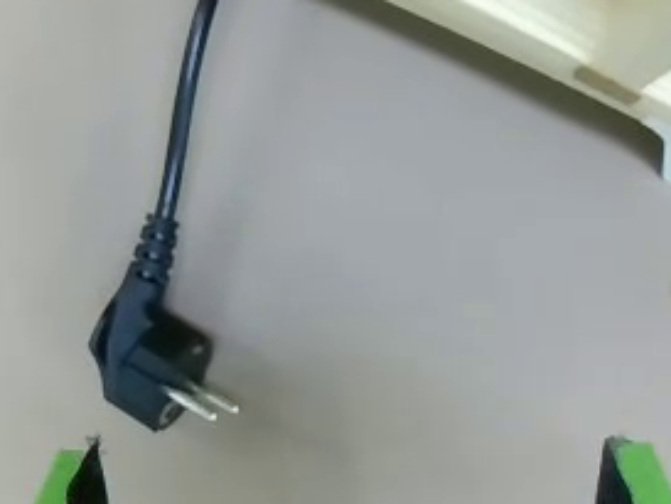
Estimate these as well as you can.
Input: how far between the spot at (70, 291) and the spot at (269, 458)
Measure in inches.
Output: 3.6 in
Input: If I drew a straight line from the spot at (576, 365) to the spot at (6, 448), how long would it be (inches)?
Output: 8.3 in
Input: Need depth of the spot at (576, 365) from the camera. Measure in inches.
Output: 12.3 in
